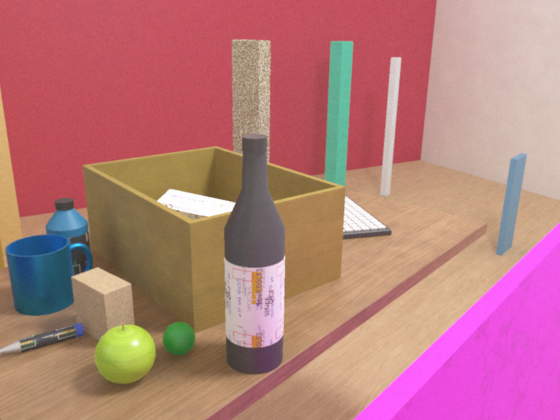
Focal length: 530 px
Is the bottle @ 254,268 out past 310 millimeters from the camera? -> yes
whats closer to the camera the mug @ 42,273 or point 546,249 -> point 546,249
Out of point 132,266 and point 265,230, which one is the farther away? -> point 132,266
